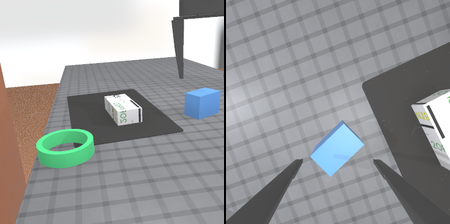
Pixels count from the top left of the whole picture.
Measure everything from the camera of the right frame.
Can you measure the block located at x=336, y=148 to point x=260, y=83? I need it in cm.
~17.4 cm
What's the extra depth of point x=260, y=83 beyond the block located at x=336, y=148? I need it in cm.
~4.6 cm
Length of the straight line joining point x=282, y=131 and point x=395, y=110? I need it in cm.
~20.1 cm
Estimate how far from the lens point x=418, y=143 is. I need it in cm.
~23.8 cm
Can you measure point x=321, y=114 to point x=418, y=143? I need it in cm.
~17.6 cm
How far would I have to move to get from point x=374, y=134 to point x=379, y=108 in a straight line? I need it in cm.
~4.5 cm
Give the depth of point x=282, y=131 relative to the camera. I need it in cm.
~23.6 cm
